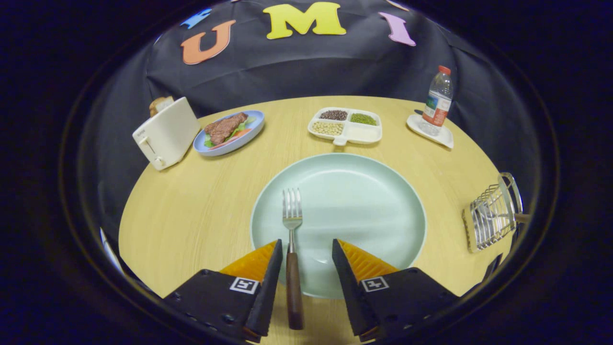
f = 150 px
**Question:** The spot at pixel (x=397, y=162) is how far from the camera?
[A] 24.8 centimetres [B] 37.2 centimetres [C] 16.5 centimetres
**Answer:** [A] 24.8 centimetres

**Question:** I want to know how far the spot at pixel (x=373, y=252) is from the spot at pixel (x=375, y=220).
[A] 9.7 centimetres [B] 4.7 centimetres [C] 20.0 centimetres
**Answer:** [B] 4.7 centimetres

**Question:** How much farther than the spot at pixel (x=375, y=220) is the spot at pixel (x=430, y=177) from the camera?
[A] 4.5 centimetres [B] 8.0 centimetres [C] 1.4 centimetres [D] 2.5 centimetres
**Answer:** [A] 4.5 centimetres

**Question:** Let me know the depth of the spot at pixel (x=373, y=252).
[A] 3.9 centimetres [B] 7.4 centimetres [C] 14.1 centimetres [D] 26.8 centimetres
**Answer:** [C] 14.1 centimetres

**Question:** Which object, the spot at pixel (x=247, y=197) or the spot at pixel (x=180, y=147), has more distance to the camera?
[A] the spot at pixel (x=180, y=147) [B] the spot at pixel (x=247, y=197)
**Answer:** [A] the spot at pixel (x=180, y=147)

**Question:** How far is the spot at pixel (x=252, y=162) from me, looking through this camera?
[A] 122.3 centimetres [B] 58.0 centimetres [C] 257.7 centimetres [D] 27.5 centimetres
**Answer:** [D] 27.5 centimetres

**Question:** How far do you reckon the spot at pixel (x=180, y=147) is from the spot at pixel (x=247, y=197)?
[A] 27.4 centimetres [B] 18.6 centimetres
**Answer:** [A] 27.4 centimetres

